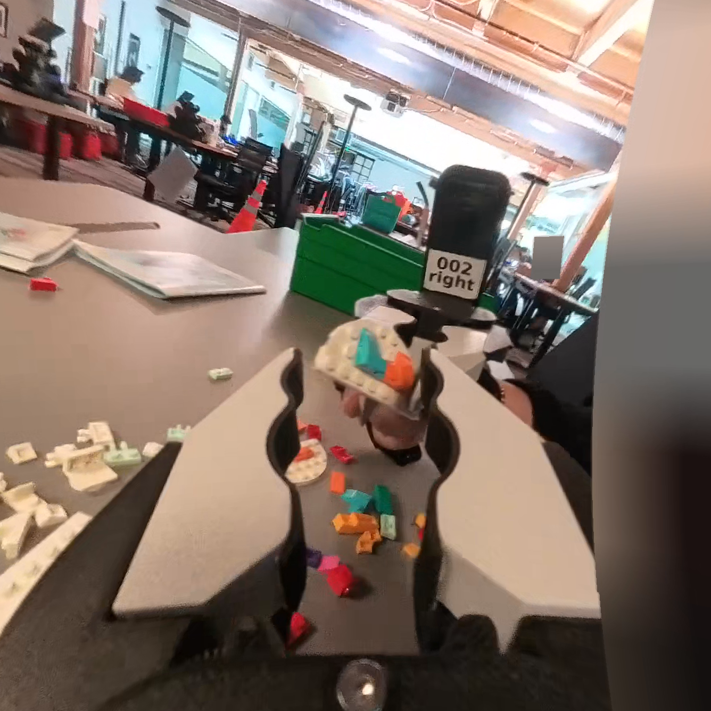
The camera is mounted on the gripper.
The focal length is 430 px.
Q1. Give me the depth of the point at (167, 296). A rough figure will do.
A1. 0.4 m.

Q2. Camera-wise, the point at (466, 186) or the point at (85, 167), which is closer?
A2. The point at (466, 186).

Q3. Which sits further from the lens, the point at (459, 477) or the point at (245, 146)?
A3. The point at (245, 146).

Q4. What's the range from the camera to the point at (29, 156)? A rough figure will do.
A4. 4.7 m.

Q5. Next, the distance between the point at (459, 477) and the point at (466, 186). A rough figure will do.
A5. 0.2 m.

Q6. distance the point at (41, 109) and the point at (167, 296)
A rough figure will do.
A6. 3.0 m.

